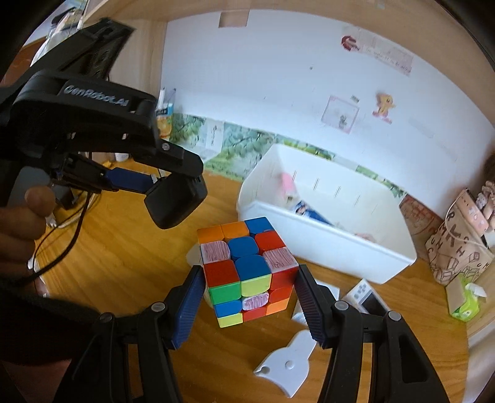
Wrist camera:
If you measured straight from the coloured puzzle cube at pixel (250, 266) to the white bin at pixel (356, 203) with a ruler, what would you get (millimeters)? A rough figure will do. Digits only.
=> 432
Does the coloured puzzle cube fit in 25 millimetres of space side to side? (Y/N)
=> N.
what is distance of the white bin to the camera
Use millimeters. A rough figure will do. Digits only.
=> 438
